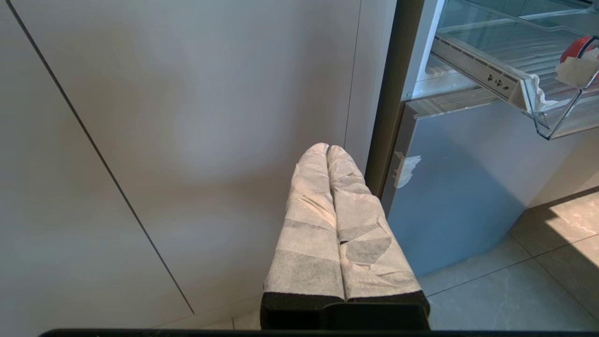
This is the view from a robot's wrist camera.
Q: Out of the cabinet at [187, 116] and pixel [177, 15], which is closer in? Use a full sentence.
A: Between pixel [177, 15] and the cabinet at [187, 116], the nearer to the camera turns out to be pixel [177, 15].
Q: Quick one: depth of pixel [576, 289] (centimetres)? Tell me briefly.
A: The range from the camera to pixel [576, 289] is 114.6 centimeters.
Q: ok so pixel [551, 179] and pixel [563, 199], which one is further away from the camera in this shot
Use a full sentence.
A: Of pixel [551, 179] and pixel [563, 199], the one sitting further away is pixel [563, 199].
Q: please estimate depth for pixel [517, 84]
(Unit: centimetres) Tell me briefly.
A: Looking through the camera, pixel [517, 84] is about 45.7 centimeters away.
Q: Report the point-to-point distance between pixel [250, 57] and the cabinet at [187, 116]. (Unit: centimetres) Use a full sentence.
A: In the real scene, pixel [250, 57] and the cabinet at [187, 116] are separated by 14.0 centimeters, point to point.
Q: What's the range from the camera to pixel [105, 143] (centimetres)? Tell me briefly.
A: The distance between the lens and pixel [105, 143] is 48.1 centimeters.
Q: Is pixel [250, 57] at less than 38 centimeters from the camera? Write 1 for yes and 0 for no.
A: 0
